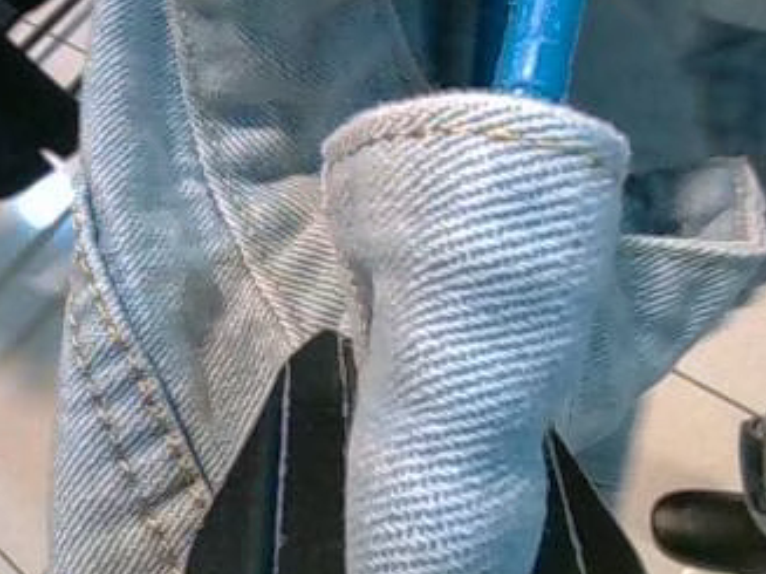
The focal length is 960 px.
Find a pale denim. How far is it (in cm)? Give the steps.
Position in the image: (293, 183)
Edge pixels: (77, 201), (762, 256)
Size in pixels = √((762 − 77)² + (256 − 201)²) = 687 px
Physical size ≈ 9.0 cm
Depth = focal length × physical size ÷ size in pixels = 960 × 9.0 ÷ 687 = 12.6 cm
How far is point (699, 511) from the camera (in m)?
0.759
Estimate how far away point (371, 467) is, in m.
0.065
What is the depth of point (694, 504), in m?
0.768
